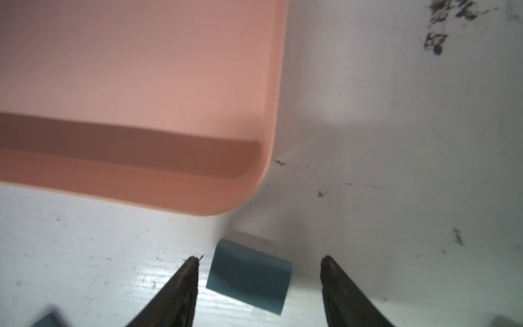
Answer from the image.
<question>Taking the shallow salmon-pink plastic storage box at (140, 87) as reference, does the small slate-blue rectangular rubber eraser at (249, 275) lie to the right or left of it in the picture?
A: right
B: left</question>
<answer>A: right</answer>
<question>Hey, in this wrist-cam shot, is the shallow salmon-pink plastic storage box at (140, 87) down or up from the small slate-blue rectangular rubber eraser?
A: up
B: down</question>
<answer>A: up</answer>
